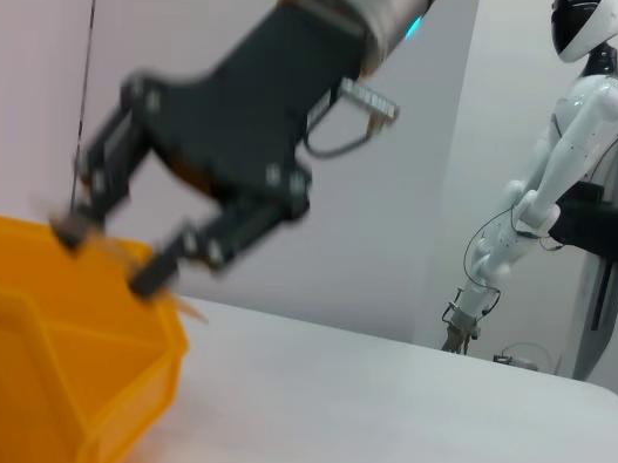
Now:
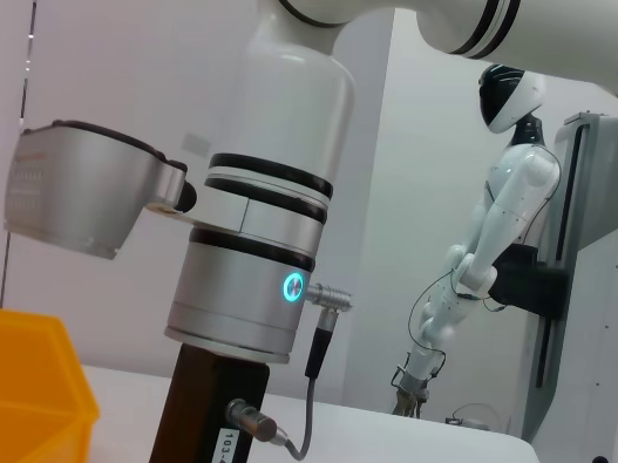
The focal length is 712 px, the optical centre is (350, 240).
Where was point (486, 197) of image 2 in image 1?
[551, 131]
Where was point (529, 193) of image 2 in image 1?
[601, 129]
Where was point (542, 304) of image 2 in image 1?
[604, 245]
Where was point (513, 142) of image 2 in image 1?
[584, 73]
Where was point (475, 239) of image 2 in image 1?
[537, 175]
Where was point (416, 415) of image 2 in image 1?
[464, 351]
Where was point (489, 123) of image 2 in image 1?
[560, 52]
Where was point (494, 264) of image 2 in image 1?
[557, 202]
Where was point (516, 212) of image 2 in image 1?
[585, 148]
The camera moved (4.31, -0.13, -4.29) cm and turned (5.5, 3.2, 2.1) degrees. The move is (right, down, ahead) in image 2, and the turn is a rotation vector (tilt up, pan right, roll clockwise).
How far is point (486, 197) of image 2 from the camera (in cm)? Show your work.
In image 1: (551, 131)
Lens distortion: small
Corrected for the turn = (551, 131) rotated by (-5.5, -3.2, -2.1) degrees = (504, 195)
Parallax in x = 504 − 486 = 18 px
Pixels from centre = 504 − 350 = 154 px
Depth = (focal length × move right − pixels from centre × move ahead) / parallax = (712 × 4.31 − 154 × (-4.29)) / 18 = (3068.72 − (-660.66)) / 18 = 3729.38 / 18 = 207.2 cm
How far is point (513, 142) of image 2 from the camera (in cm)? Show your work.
In image 1: (584, 73)
Lens distortion: small
Corrected for the turn = (584, 73) rotated by (-5.5, -3.2, -2.1) degrees = (532, 138)
Parallax in x = 532 − 513 = 19 px
Pixels from centre = 532 − 350 = 182 px
Depth = (focal length × move right − pixels from centre × move ahead) / parallax = (712 × 4.31 − 182 × (-4.29)) / 19 = (3068.72 − (-780.78)) / 19 = 3849.5 / 19 = 202.6 cm
